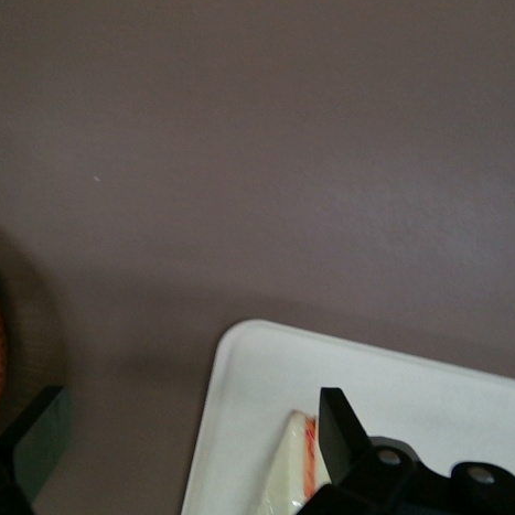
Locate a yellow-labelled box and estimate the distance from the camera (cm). not found
